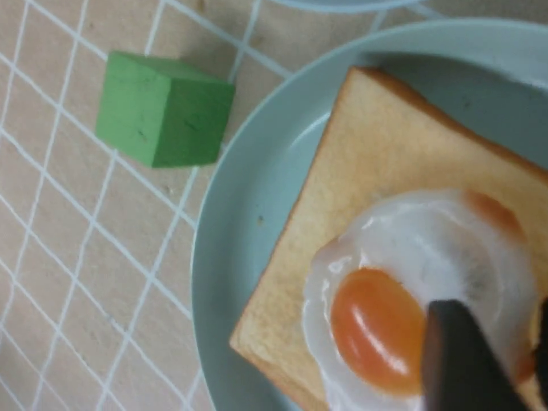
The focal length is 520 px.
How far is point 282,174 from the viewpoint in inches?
7.64

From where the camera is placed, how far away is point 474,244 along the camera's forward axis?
12.0 cm

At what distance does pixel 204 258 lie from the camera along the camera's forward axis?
205mm

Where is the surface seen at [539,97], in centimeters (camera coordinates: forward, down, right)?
(14.1, -3.0, 7.3)

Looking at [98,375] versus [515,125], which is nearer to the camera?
[515,125]

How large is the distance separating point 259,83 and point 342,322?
102mm

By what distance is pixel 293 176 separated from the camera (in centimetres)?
19.2

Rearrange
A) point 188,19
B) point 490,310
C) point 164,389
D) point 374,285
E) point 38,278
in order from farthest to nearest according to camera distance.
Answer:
point 38,278, point 164,389, point 188,19, point 374,285, point 490,310

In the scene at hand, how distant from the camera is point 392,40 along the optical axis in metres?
0.15

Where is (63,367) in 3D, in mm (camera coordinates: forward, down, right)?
(306, 94, -122)

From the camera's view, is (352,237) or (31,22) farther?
(31,22)

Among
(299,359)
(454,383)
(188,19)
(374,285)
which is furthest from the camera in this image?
(188,19)

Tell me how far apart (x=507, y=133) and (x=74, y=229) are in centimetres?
22.3

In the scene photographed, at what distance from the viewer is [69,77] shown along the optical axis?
269 millimetres

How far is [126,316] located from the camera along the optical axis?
10.48 inches

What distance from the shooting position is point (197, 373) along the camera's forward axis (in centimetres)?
24.0

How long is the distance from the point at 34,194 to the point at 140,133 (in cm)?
14.0

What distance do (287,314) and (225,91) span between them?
0.09 metres

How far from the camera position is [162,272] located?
24.6 centimetres

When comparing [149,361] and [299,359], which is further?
[149,361]

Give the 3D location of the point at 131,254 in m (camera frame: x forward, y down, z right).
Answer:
(0.258, 0.024, -0.070)

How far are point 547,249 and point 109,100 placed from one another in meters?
0.16

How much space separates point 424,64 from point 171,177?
0.12 m
